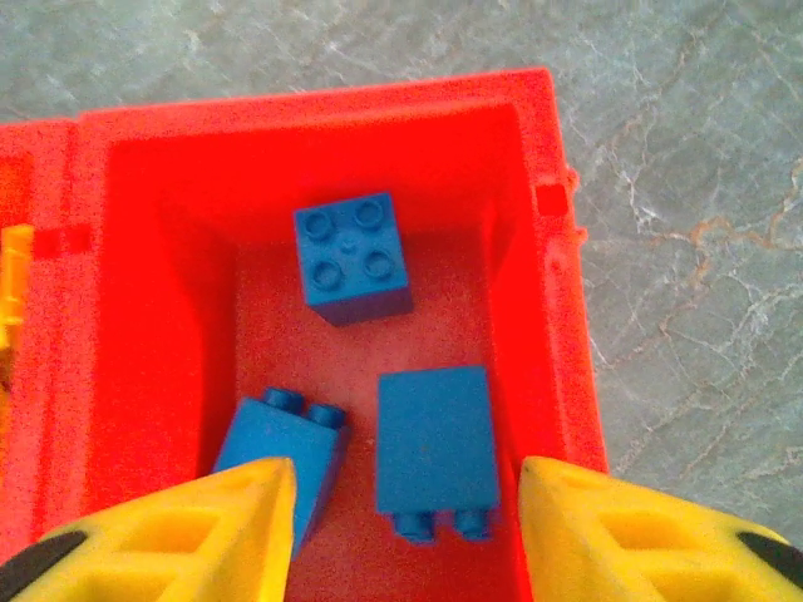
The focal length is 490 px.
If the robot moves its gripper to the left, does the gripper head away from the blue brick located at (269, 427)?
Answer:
no
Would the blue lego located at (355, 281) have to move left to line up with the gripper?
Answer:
no
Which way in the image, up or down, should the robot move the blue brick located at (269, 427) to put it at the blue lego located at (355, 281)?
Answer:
up
